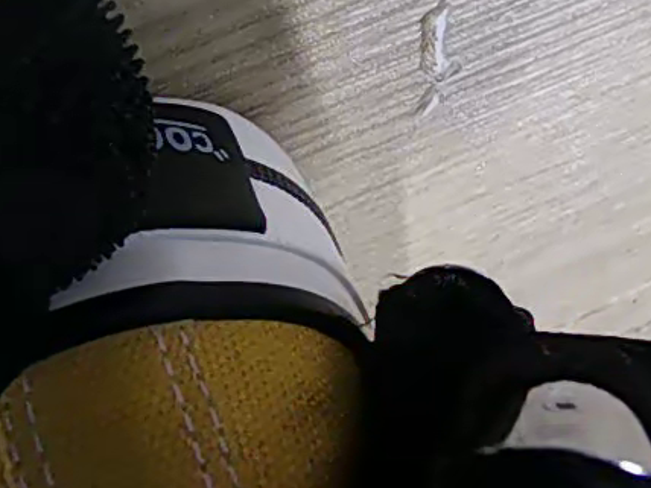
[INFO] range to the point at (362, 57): 112 millimetres.
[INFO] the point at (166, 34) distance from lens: 97 millimetres.
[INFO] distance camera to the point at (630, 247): 204 millimetres.
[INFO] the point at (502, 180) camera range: 154 millimetres.
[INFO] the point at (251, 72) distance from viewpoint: 107 millimetres.
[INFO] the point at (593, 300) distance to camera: 225 millimetres.
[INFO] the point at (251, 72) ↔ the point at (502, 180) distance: 64 millimetres.
